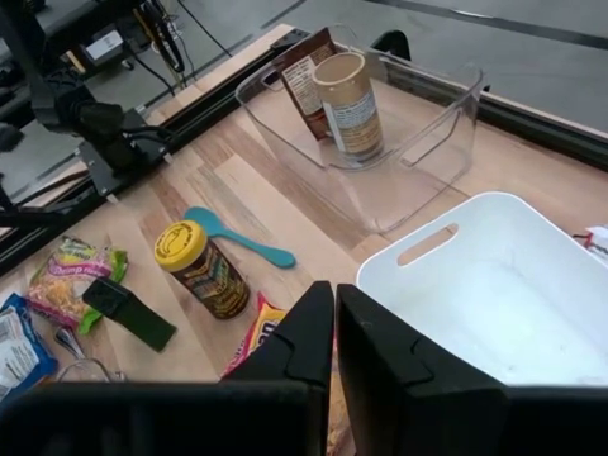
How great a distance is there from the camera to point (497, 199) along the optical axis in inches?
12.51

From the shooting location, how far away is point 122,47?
3.46 metres

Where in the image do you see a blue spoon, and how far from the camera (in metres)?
[240, 237], 0.496 metres

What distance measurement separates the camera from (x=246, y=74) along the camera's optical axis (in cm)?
73.4

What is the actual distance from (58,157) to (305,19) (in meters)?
2.05

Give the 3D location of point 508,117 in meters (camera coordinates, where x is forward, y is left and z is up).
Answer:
(0.456, -0.226, 0.122)

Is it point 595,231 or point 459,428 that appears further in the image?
point 595,231

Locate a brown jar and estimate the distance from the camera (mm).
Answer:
[350, 107], 448 mm

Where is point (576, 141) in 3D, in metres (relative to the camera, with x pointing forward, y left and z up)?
(0.405, -0.267, 0.085)

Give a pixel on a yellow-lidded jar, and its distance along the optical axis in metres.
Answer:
(199,267), 0.365 metres

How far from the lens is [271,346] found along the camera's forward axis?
0.07 meters

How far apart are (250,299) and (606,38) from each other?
2274mm

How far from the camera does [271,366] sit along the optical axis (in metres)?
0.06

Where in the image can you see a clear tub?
[413, 170]

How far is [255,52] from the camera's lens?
30.69 inches

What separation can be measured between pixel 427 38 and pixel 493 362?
2.48m

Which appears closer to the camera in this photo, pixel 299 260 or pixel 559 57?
pixel 299 260

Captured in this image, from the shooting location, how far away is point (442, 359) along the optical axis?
6.5 centimetres

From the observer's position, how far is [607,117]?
162.2 cm

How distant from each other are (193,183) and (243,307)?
0.25 m

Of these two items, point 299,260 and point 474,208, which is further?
point 299,260
